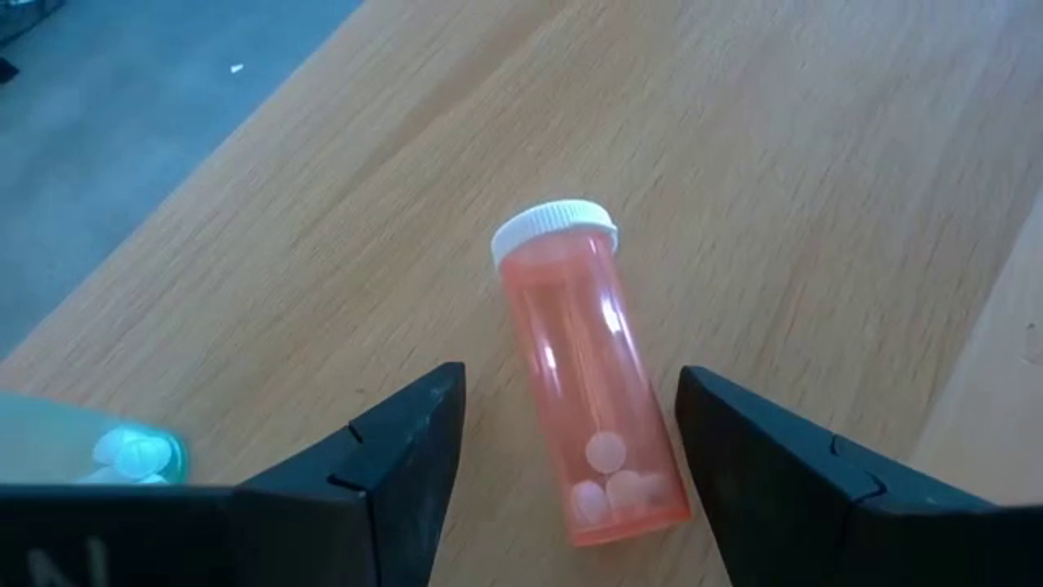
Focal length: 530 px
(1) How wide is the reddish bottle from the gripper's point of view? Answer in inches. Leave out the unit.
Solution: 0.9
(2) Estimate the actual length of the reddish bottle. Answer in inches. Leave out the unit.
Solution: 2.7
